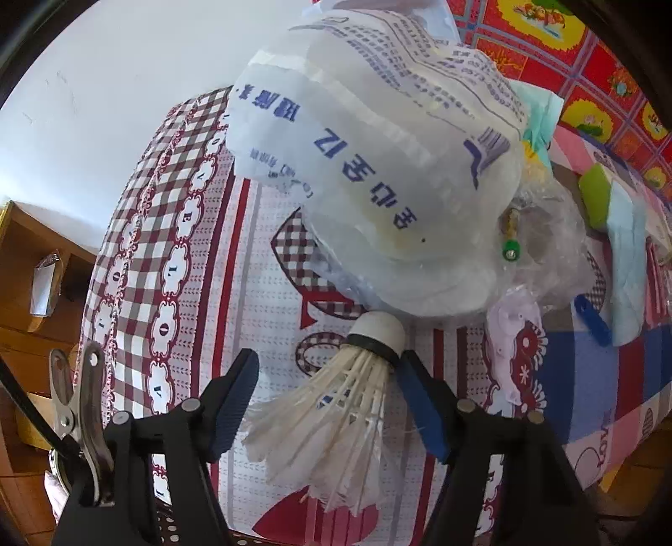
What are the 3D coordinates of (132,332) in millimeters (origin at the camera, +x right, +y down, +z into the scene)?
(-114, 27, 118)

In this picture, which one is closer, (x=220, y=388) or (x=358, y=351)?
(x=220, y=388)

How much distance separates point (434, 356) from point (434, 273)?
4.3 centimetres

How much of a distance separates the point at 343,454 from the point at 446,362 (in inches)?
2.36

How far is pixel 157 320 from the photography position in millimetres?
119

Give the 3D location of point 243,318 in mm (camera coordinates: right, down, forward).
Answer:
(-39, 15, 116)

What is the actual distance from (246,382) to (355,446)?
49mm

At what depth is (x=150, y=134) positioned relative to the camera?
252 mm

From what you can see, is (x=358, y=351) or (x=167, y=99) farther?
(x=167, y=99)

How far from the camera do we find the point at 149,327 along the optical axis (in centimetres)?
11.8

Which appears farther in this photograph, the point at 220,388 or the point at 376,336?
the point at 376,336

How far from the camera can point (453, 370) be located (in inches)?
4.05

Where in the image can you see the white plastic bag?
(377, 159)

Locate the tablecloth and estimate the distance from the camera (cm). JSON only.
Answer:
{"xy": [176, 235], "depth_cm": 13.3}

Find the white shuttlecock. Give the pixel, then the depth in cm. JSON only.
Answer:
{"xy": [336, 403], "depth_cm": 9.4}

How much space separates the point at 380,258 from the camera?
9.1 centimetres

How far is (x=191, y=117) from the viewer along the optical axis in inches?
6.79

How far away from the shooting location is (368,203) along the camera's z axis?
0.07 meters

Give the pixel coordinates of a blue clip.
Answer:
[592, 318]

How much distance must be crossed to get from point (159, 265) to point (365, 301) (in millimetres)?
118

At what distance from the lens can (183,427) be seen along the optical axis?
2.39 inches
